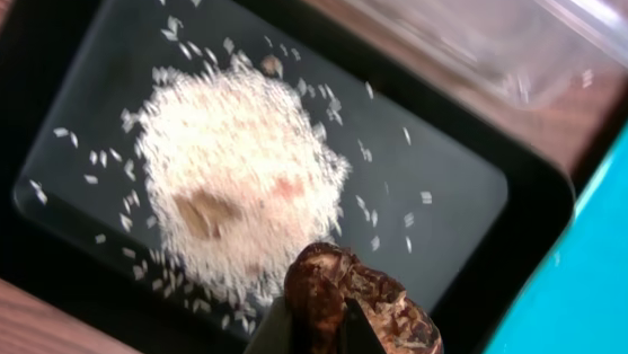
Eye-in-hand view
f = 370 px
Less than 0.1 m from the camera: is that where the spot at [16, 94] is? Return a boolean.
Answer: False
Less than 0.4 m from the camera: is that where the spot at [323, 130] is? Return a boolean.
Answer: True
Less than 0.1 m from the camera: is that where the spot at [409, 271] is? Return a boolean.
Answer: False
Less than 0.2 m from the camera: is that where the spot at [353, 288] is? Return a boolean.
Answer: True
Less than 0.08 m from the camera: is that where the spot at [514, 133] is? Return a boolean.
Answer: False
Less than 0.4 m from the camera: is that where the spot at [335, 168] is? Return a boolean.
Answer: True
